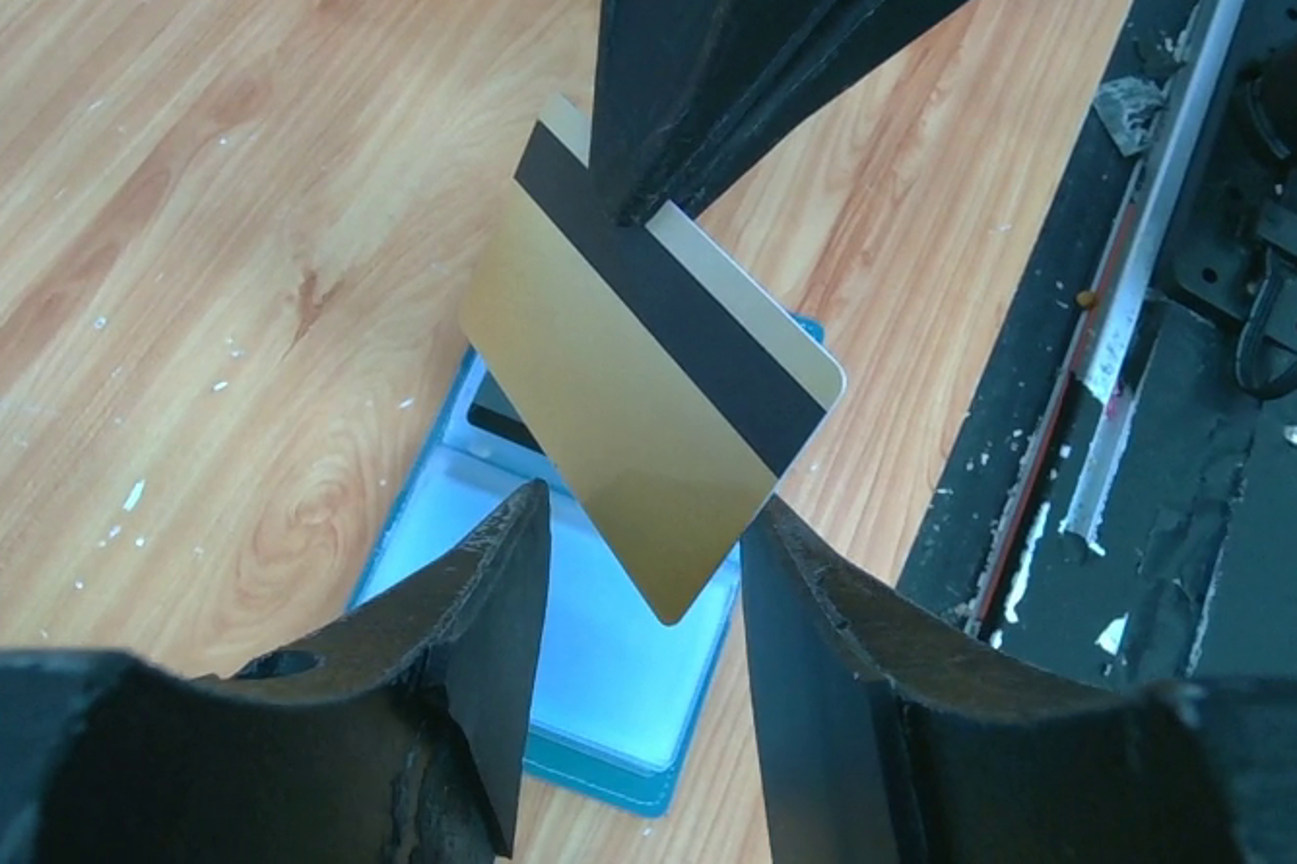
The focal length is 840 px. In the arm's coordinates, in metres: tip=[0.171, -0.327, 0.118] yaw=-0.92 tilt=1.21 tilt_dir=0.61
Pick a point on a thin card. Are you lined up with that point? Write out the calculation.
Thin card: pixel (670, 383)
Spot straight below the gripper: (646, 504)
Offset right in the image ≈ 0.002 m
Offset up in the image ≈ 0.015 m
Image right, in the arm's axes = (cos(yaw), sin(yaw)) = (cos(-0.92), sin(-0.92)) = (0.606, -0.796)
Image up, in the arm's axes = (-sin(yaw), cos(yaw)) = (0.796, 0.606)
Move = offset right × image right + offset up × image up = 0.002 × (0.606, -0.796) + 0.015 × (0.796, 0.606) = (0.013, 0.007) m
Target = tip + move = (0.171, -0.327) + (0.013, 0.007) = (0.184, -0.320) m
Length of the move = √(0.013² + 0.007²) = 0.015 m
Lined up (within 0.02 m)? 0.015 < 0.02, so yes
